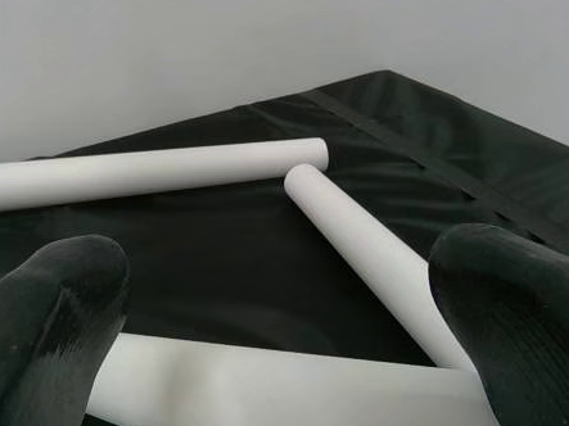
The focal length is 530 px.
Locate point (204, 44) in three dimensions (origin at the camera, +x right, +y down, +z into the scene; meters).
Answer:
(-0.062, -0.131, 0.401)

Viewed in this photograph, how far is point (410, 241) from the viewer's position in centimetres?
29.5

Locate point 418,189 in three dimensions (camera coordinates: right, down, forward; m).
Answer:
(0.084, -0.015, 0.339)

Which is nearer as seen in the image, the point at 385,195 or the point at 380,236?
the point at 380,236

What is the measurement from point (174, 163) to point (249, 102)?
0.537 ft

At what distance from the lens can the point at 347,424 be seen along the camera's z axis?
4.26 inches

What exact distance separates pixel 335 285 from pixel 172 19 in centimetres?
23.9

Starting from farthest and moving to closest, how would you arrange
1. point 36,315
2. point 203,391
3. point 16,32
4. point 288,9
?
point 288,9 > point 16,32 > point 203,391 > point 36,315

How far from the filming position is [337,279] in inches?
10.50

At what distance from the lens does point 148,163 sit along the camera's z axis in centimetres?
30.0

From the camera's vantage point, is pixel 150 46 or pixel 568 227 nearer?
pixel 568 227

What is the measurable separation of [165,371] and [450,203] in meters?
0.232

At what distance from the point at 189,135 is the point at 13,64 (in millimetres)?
134

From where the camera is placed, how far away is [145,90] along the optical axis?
0.393 m

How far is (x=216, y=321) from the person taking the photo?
0.237 m

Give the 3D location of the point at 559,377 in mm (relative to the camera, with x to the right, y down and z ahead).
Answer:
(35, 21, 69)

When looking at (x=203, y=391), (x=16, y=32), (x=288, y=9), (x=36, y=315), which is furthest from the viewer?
(x=288, y=9)

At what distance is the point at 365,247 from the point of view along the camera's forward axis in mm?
250

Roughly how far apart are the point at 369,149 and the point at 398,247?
14.9cm

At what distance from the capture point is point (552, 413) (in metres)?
0.071

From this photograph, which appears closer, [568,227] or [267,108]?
[568,227]

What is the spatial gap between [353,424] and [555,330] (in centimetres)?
5.2

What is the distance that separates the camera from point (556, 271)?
0.237 feet
